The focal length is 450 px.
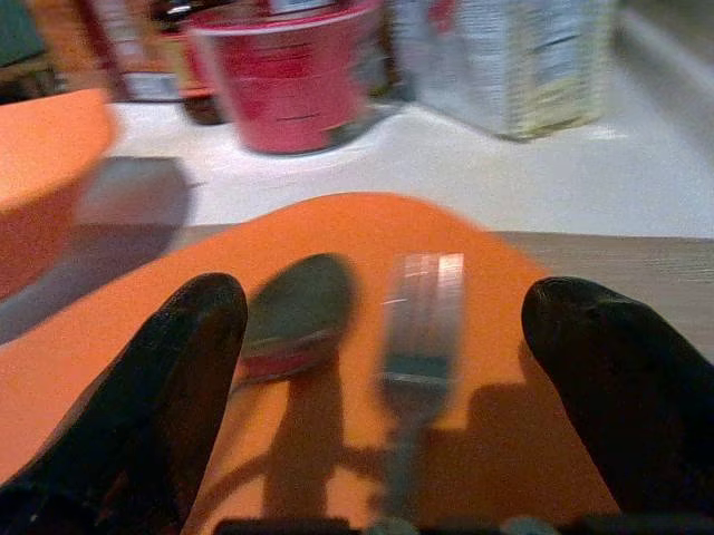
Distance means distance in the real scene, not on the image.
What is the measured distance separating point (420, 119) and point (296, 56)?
109 mm

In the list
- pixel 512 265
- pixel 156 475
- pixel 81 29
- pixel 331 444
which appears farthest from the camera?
pixel 81 29

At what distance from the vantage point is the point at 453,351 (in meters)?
0.143

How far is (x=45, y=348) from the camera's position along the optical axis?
0.528 ft

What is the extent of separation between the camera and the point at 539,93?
0.272 m

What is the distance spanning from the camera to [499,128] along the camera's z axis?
0.944ft

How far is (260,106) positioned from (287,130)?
0.022 meters

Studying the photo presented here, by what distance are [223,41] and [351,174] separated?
0.348 feet

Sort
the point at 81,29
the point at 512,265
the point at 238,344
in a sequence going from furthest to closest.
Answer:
the point at 81,29, the point at 512,265, the point at 238,344

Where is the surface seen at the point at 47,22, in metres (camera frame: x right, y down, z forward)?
(-0.280, -0.218, 0.408)

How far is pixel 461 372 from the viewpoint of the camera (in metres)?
0.138

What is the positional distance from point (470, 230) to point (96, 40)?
0.402m

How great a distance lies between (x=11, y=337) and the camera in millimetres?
186

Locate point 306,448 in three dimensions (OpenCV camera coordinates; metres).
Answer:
(-0.015, 0.052, 0.127)

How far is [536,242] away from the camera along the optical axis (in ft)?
0.649

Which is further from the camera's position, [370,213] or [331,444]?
[370,213]

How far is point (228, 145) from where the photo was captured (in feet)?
1.096

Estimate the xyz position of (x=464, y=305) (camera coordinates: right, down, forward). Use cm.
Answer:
(3.7, 1.4, 15.6)

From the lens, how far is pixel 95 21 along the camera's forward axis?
39.1 centimetres

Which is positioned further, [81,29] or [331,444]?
[81,29]

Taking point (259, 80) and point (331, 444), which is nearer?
point (331, 444)

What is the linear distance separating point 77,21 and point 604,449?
0.495 metres

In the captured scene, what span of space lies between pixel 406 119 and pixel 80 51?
1.035 feet
